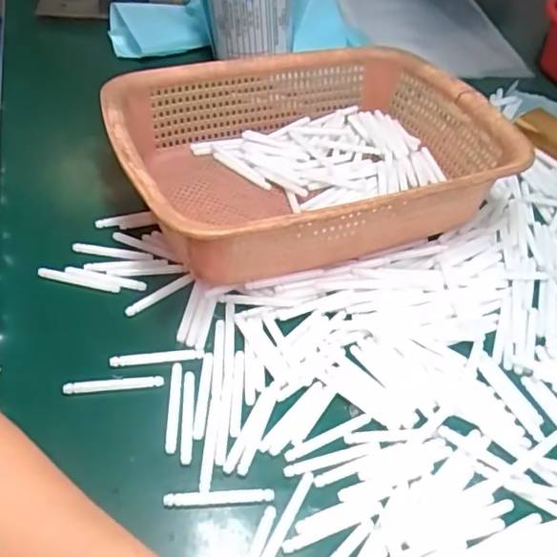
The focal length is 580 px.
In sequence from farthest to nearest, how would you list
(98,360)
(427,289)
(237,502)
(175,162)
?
(175,162) > (427,289) > (98,360) > (237,502)

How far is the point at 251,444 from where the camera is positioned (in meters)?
0.331

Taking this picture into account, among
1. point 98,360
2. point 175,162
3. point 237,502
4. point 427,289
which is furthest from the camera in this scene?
point 175,162

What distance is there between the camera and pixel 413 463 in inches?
12.97

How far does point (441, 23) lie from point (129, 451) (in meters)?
0.634

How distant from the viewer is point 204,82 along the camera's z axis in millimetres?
475

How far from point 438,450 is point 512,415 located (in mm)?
58

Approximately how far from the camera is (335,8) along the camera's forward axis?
2.138 ft

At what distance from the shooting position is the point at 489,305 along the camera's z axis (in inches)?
16.19

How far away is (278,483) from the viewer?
317 mm

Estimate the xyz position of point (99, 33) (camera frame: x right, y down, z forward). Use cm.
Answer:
(-19.4, -26.5, 62.5)

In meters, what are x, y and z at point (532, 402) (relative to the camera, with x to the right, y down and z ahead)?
(0.160, 0.078, 0.363)

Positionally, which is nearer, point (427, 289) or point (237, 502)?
point (237, 502)

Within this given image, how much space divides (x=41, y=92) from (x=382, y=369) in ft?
1.582

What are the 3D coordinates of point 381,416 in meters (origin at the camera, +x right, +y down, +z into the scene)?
(0.062, 0.083, 0.346)

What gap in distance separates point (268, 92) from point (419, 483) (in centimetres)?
34.6

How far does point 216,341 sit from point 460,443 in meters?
0.161

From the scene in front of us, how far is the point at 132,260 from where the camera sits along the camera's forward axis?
0.418m

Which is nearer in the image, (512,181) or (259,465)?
(259,465)

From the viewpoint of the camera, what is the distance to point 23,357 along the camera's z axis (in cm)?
35.8

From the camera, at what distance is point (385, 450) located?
0.334 m

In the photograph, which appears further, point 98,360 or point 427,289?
point 427,289

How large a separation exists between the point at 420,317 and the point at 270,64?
0.833ft
